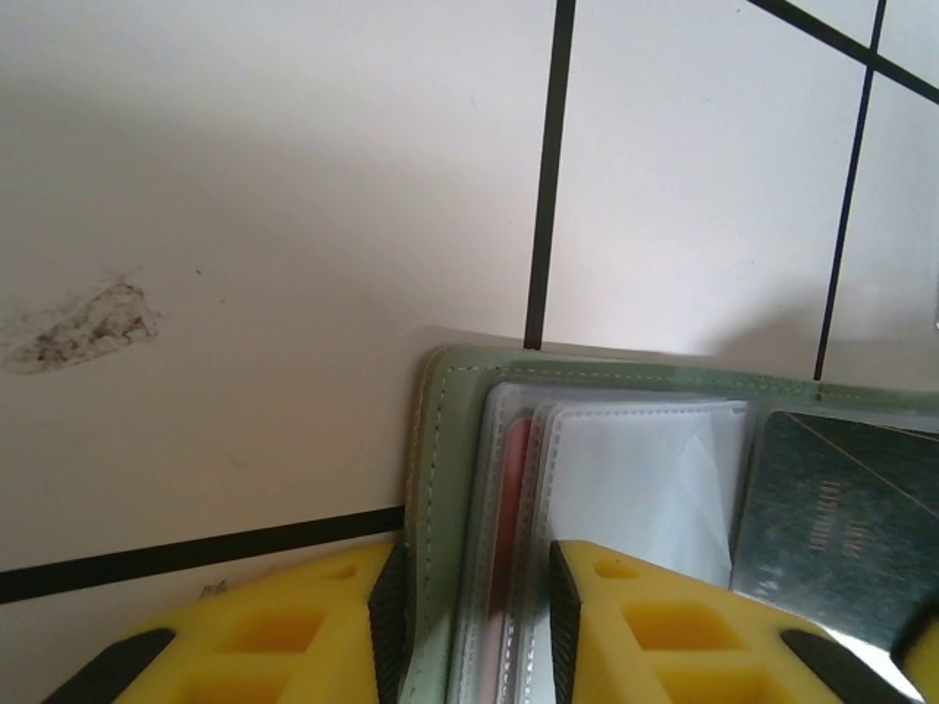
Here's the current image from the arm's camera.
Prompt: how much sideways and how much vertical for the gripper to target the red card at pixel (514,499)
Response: Right: 0.2 inches; up: 0.4 inches

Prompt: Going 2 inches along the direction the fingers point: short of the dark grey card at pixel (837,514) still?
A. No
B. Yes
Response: A

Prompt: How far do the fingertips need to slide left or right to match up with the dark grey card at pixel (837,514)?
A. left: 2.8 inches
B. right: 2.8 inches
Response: B

